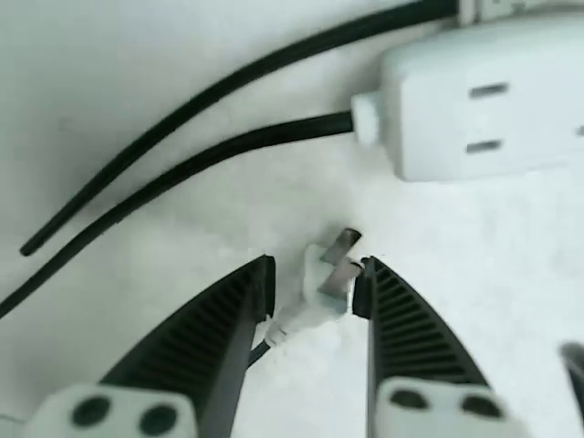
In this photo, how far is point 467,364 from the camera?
8.7 cm

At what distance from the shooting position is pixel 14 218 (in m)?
0.136

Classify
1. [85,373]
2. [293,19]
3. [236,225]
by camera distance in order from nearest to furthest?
[293,19] < [236,225] < [85,373]

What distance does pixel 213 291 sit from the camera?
0.112 metres

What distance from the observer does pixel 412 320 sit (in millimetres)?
101

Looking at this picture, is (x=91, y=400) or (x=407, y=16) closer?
(x=91, y=400)

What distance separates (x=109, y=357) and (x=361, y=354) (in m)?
0.104

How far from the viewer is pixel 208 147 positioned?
0.387 feet

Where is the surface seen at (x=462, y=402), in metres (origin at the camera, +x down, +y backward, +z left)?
(0.034, -0.075, -0.032)

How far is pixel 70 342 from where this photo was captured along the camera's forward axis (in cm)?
16.9

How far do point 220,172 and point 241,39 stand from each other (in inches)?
1.47

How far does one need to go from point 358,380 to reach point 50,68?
154mm

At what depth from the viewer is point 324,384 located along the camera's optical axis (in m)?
0.175

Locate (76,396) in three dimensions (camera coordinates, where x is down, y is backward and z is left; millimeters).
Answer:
(33, -75, 38)

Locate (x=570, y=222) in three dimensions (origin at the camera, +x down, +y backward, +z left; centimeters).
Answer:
(0.3, -12.6, -8.6)

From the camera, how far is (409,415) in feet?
0.237

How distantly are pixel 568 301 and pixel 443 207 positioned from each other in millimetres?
60

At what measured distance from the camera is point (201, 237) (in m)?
0.135

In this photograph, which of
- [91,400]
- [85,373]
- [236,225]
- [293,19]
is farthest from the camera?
[85,373]

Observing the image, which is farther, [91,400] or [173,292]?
[173,292]
